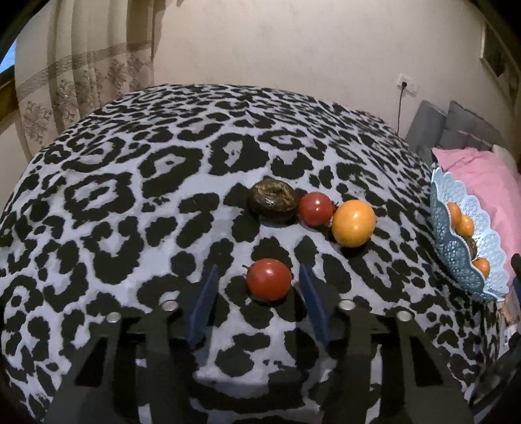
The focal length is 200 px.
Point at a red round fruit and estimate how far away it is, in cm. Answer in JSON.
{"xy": [269, 279], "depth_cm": 11.2}
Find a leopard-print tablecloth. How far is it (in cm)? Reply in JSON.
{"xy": [130, 202], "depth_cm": 15.4}
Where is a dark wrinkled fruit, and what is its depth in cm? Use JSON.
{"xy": [273, 202], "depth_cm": 15.5}
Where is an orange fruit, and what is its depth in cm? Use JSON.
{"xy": [353, 223], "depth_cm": 14.2}
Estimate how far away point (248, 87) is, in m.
0.385
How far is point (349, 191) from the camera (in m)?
0.206
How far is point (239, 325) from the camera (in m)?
0.110
